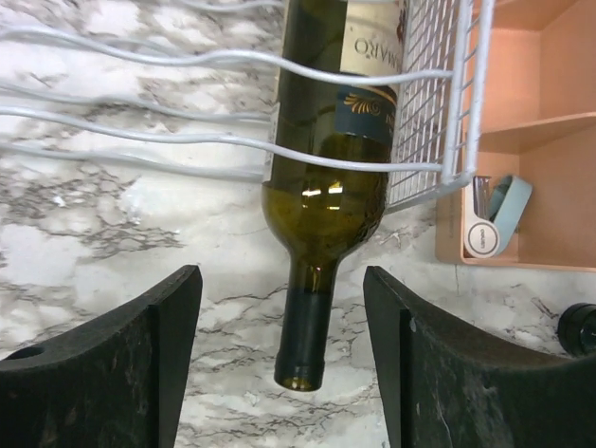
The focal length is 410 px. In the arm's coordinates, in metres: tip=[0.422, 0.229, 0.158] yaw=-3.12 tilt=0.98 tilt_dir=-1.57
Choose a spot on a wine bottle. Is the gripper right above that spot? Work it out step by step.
Wine bottle: at (321, 211)
Spot straight below the gripper: (285, 271)
Offset right in the image ≈ 0.020 m
Offset up in the image ≈ 0.033 m
Image right, in the arm's axes = (cos(yaw), sin(yaw)) = (cos(-3.12), sin(-3.12)) = (-1.000, -0.022)
Image up, in the arm's axes = (-sin(yaw), cos(yaw)) = (0.022, -1.000)
Move = offset right × image right + offset up × image up = 0.020 × (-1.000, -0.022) + 0.033 × (0.022, -1.000) = (-0.019, -0.033) m
New position = tip + move = (0.422, 0.229) + (-0.019, -0.033) = (0.403, 0.196) m
Distance to move = √((-0.019)² + (-0.033)²) = 0.038 m
Lined up (within 0.02 m)? 0.038 ≥ 0.02, so no
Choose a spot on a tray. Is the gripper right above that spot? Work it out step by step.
Tray: at (558, 182)
Spot straight below the gripper: (285, 271)
Offset right in the image ≈ 0.171 m
Offset up in the image ≈ 0.054 m
Image right, in the arm's axes = (cos(yaw), sin(yaw)) = (cos(-3.12), sin(-3.12)) = (-1.000, -0.022)
Image up, in the arm's axes = (-sin(yaw), cos(yaw)) = (0.022, -1.000)
Move = offset right × image right + offset up × image up = 0.171 × (-1.000, -0.022) + 0.054 × (0.022, -1.000) = (-0.170, -0.058) m
New position = tip + move = (0.422, 0.229) + (-0.170, -0.058) = (0.252, 0.171) m
Distance to move = √((-0.170)² + (-0.058)²) = 0.180 m
Lined up (within 0.02 m)? 0.180 ≥ 0.02, so no
